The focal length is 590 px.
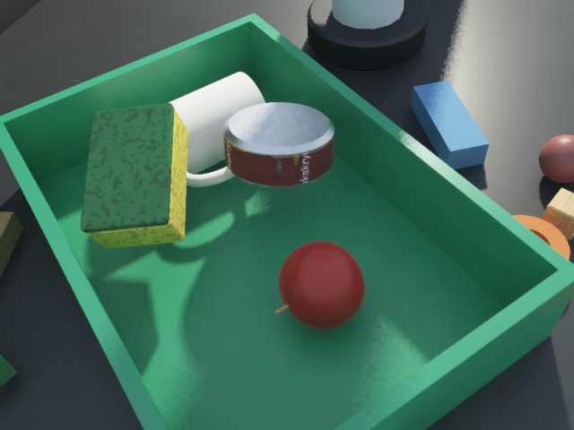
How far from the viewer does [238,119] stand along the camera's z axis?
0.454 meters

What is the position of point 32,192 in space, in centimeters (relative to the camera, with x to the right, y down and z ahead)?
(-18.5, -1.7, 42.9)

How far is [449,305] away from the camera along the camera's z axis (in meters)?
0.427

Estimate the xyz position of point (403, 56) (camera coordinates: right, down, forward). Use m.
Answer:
(0.121, -0.165, 0.615)

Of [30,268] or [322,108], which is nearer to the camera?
[30,268]

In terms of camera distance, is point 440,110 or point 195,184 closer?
point 195,184

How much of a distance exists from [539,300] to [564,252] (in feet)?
0.352

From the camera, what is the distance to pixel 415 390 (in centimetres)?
31.3

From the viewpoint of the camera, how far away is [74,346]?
42.9 centimetres

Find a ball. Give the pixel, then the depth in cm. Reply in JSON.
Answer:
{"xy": [558, 159], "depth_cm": 47.6}

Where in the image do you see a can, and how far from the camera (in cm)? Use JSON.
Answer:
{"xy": [279, 144], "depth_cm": 42.1}

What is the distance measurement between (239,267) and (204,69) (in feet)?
0.698

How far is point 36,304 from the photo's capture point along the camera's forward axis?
1.494 feet

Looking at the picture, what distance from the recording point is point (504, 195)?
49.6 centimetres

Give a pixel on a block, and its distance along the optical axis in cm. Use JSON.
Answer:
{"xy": [448, 125], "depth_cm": 52.2}

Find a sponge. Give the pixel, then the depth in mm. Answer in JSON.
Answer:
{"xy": [135, 177], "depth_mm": 413}

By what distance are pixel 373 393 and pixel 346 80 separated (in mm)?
343

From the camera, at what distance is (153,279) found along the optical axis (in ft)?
1.507

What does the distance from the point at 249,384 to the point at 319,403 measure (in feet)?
0.160

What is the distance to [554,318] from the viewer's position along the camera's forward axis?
384mm
